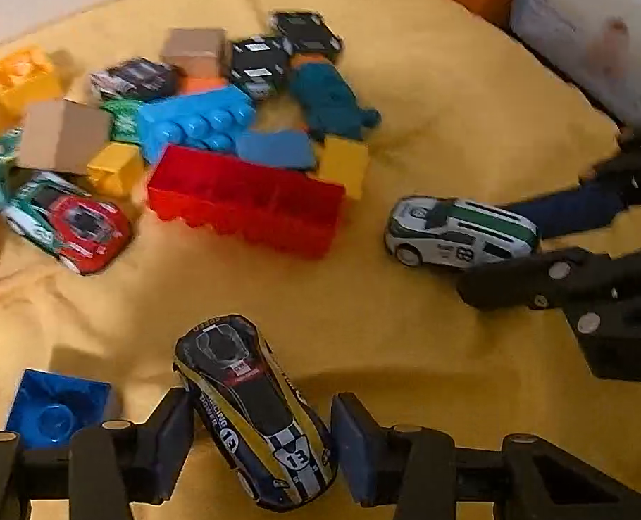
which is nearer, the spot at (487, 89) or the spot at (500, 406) the spot at (500, 406)
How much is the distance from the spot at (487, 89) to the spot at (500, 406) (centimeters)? about 19.0cm
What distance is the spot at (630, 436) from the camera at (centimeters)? about 17.6cm
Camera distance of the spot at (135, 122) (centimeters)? about 21.3cm
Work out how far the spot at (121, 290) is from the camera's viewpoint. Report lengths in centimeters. about 18.7cm
